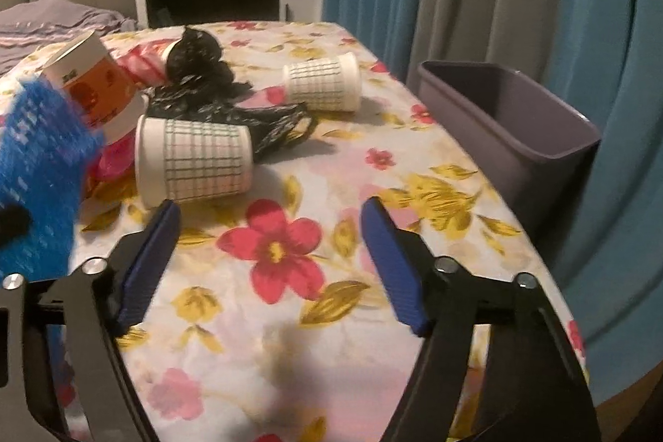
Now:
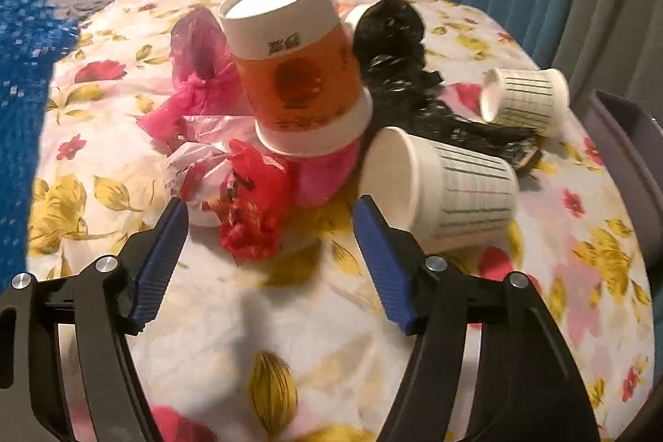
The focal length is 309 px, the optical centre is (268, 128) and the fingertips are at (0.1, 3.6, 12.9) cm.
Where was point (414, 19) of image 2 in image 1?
[211, 43]
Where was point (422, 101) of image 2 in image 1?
[206, 102]
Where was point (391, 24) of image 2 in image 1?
[190, 51]
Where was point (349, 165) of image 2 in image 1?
[132, 150]
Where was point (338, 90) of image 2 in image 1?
[108, 99]
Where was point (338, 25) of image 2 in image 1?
[104, 58]
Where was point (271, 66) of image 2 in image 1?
[66, 91]
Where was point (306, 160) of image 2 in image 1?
[102, 148]
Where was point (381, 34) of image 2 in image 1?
[183, 60]
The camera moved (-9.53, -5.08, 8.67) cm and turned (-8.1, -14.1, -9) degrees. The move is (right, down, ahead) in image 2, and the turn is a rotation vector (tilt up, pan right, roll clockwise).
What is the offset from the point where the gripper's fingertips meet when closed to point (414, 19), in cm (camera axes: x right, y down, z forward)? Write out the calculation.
Match in image 1: (211, 43)
Lens distortion: too large to triangulate
Depth by eye ≈ 24.3 cm
Right of the camera ≈ 13.2 cm
Down from the camera ≈ -9.8 cm
Offset = (right, down, depth) - fingertips = (13.2, -9.8, 24.3) - (0.1, 3.6, 12.9) = (13.1, -13.4, 11.4) cm
Between the fingers? no
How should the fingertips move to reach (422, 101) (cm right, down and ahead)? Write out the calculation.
Match in image 1: (206, 102)
Lens distortion: too large to triangulate
Depth by eye ≈ 20.2 cm
Right of the camera ≈ 11.1 cm
Down from the camera ≈ -1.9 cm
Offset = (right, down, depth) - fingertips = (11.1, -1.9, 20.2) - (0.1, 3.6, 12.9) = (11.0, -5.5, 7.3) cm
Between the fingers? no
